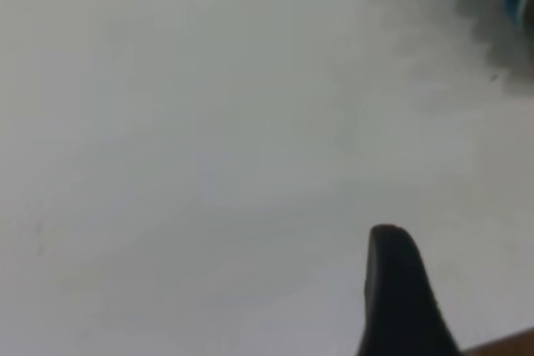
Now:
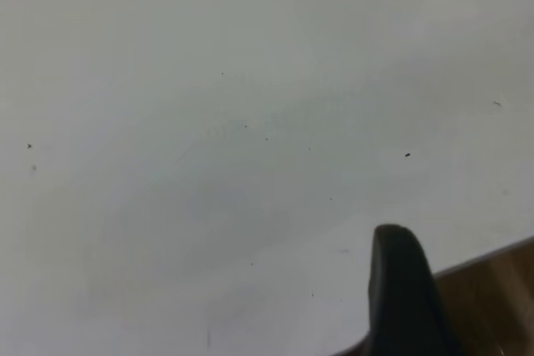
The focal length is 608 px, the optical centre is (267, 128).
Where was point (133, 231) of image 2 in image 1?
[117, 341]
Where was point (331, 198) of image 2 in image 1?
[299, 320]
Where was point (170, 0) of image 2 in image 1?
[167, 119]
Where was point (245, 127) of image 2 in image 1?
[226, 245]
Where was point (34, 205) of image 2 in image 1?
[28, 310]
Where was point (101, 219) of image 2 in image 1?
[88, 328]
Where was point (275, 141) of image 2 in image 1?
[252, 260]
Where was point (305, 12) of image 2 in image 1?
[286, 140]
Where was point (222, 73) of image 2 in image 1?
[209, 192]
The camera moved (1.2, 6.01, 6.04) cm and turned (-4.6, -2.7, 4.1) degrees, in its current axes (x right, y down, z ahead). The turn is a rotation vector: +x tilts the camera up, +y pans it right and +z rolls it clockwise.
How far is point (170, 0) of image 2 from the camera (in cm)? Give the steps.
Same point in image 1: (167, 119)
Lens distortion: small
With the camera's turn undone = (167, 119) rotated by (4.6, 2.7, -4.1) degrees = (194, 76)
Disparity in y = 76 - 0 = 76 px
Pixels from centre = 76 - 128 = -52 px
Depth = (focal length * move down - pixels from centre * move ahead) / disparity = (608 * 6.01 - (-52) * 6.04) / 76 = (3654.08 - (-314.08)) / 76 = 3968.16 / 76 = 52.2 cm
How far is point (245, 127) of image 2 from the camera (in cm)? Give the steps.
Same point in image 1: (226, 245)
Lens distortion: small
With the camera's turn undone = (226, 245) rotated by (4.6, 2.7, -4.1) degrees = (262, 196)
Disparity in y = 196 - 127 = 69 px
Pixels from centre = 196 - 128 = 68 px
Depth = (focal length * move down - pixels from centre * move ahead) / disparity = (608 * 6.01 - 68 * 6.04) / 69 = (3654.08 - 410.72) / 69 = 3243.36 / 69 = 47.0 cm
